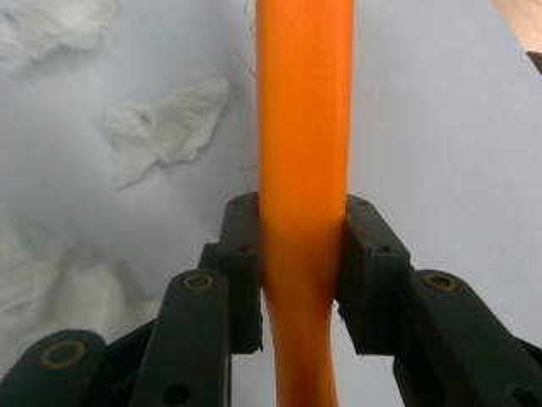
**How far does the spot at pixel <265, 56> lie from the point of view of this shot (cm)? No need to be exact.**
8 centimeters

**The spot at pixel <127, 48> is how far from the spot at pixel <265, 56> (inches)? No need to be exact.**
5 inches

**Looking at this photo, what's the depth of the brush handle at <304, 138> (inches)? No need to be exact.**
3 inches

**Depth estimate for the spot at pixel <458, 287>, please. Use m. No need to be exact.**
0.07 meters

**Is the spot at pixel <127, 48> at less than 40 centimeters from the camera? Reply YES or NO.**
YES

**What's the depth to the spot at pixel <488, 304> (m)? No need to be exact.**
0.20 meters

